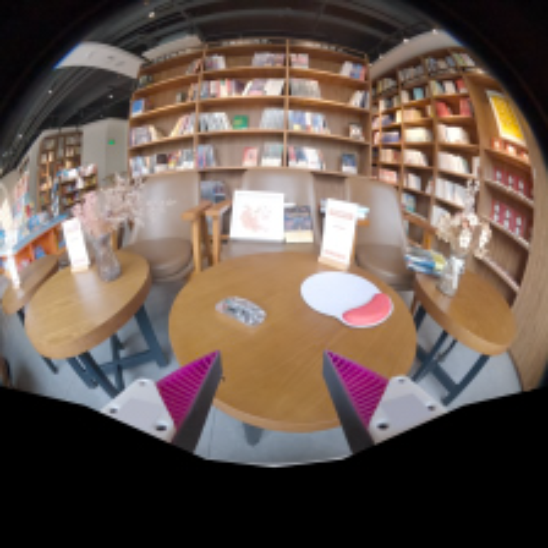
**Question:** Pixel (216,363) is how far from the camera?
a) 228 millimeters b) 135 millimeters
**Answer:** b)

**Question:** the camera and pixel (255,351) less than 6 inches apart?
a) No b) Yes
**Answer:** a)

